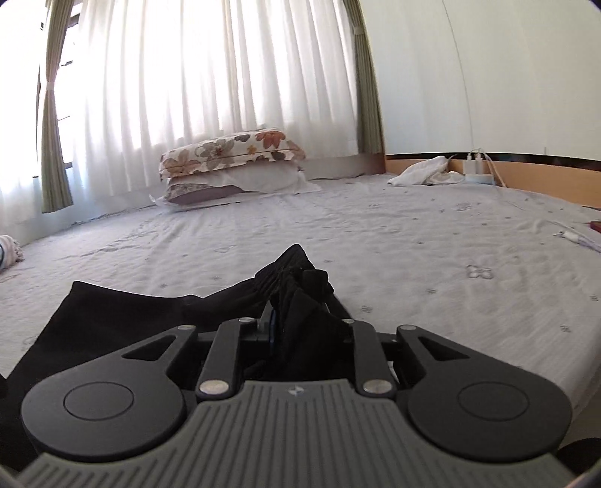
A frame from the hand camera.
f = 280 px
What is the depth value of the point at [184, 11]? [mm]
Estimated at 1346 millimeters.

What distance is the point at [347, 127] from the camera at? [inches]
It's 71.5 inches away.

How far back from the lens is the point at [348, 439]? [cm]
It's about 4.0 centimeters away.

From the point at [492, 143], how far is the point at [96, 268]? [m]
~1.347 meters

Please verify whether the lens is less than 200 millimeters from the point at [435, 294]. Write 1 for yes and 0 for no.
0

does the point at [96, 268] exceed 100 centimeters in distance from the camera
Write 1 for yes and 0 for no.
0

